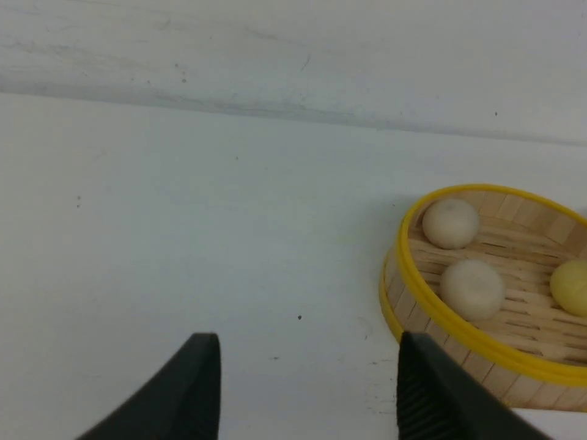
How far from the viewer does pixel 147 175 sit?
59.7cm

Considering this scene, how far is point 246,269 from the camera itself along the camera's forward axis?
511mm

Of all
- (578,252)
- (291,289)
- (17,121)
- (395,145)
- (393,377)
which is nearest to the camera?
(393,377)

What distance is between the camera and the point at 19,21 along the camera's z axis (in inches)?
25.55

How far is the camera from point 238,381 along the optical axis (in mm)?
418

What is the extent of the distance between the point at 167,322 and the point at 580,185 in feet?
1.87

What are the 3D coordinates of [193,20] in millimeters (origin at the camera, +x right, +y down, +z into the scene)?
(-119, -237, 660)

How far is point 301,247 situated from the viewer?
0.55 meters

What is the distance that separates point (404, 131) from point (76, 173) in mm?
429

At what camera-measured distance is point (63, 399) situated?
38.4 cm

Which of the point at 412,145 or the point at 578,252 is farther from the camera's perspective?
the point at 412,145

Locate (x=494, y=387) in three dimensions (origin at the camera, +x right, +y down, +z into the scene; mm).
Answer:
(155, 129, 426)

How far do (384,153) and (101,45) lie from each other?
14.72 inches

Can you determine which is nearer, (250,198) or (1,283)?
(1,283)

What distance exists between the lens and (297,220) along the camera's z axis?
57.8 cm

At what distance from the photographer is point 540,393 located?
42.0 centimetres

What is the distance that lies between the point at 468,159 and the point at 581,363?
1.138 feet

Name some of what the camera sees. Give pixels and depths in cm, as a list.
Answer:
- basket (507,360): 40.7 cm
